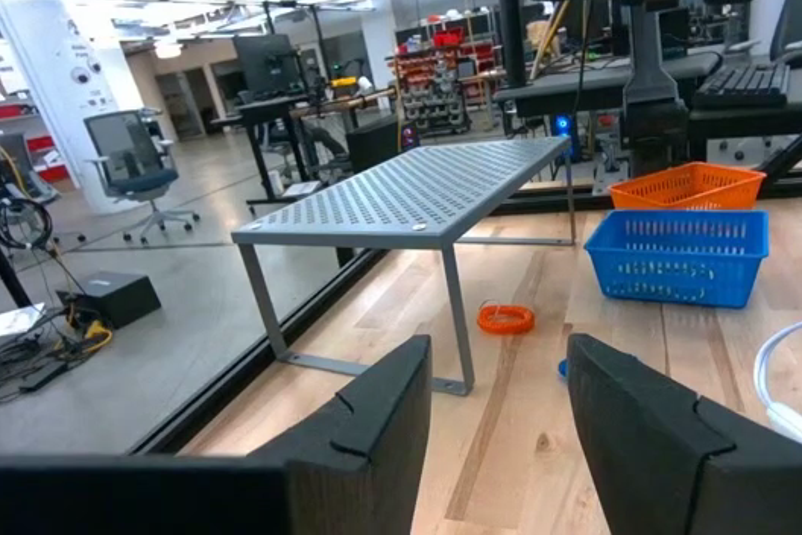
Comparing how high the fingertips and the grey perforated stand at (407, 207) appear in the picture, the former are lower.
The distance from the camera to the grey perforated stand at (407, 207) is 41.0 centimeters.
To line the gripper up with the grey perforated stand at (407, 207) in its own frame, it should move 5.2 centimeters left and 3.9 centimeters down.
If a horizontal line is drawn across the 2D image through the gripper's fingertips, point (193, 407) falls below it.
